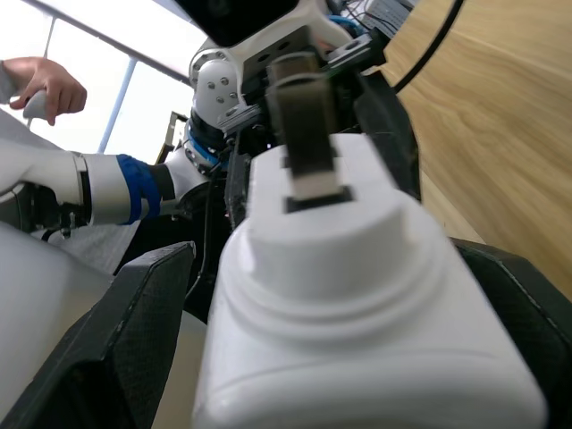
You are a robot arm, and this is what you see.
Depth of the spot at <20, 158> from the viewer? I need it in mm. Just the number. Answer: 265
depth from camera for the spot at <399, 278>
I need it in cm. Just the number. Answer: 6.1
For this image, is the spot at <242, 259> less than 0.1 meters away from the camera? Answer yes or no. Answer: Yes
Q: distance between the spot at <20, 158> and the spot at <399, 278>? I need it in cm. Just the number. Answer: 30.8
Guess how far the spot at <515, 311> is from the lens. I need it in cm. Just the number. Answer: 6.6
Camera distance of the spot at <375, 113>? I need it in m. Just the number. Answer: 0.131
